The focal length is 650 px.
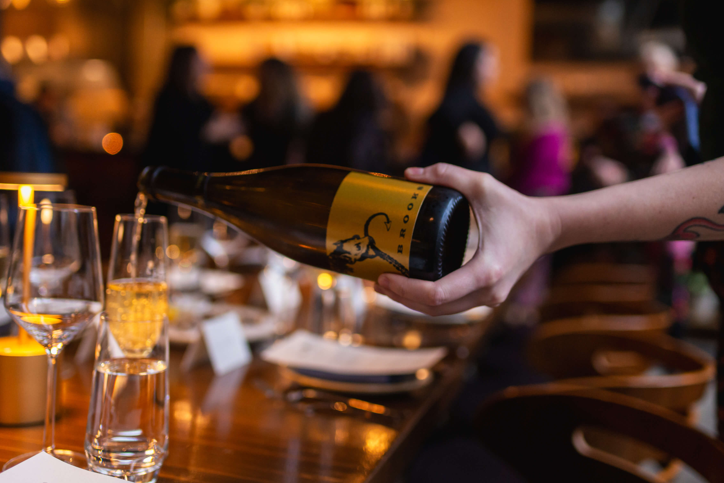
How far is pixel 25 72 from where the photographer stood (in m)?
6.73

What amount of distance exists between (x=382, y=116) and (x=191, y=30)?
13.6 ft

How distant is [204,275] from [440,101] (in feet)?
7.96

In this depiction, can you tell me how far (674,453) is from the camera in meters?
0.95

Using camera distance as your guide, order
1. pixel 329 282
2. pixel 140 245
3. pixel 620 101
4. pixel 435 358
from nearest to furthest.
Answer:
pixel 140 245 < pixel 435 358 < pixel 329 282 < pixel 620 101

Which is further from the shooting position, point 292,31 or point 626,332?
point 292,31

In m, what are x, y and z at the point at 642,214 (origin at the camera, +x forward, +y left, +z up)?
(0.68, -0.29, 0.03)

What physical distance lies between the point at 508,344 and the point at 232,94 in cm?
542

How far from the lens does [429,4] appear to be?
6335 mm

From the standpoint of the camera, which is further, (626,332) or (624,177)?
(624,177)

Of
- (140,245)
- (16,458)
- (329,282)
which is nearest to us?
(16,458)

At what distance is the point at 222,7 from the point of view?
6.86 m

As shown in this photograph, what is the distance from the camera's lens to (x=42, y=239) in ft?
2.12

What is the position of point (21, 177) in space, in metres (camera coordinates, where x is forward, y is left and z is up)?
(1.09, 0.58, 0.11)

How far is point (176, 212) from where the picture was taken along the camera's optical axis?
198cm

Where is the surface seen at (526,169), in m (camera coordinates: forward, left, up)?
(4.10, -1.03, 0.45)

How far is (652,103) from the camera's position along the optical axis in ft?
4.14

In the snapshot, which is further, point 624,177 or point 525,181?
point 525,181

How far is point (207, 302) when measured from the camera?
138 cm

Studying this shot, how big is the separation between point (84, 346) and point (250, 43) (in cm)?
635

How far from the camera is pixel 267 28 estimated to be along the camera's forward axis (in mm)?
6776

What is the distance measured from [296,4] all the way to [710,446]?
6444 mm

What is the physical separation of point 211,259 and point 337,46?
514 cm
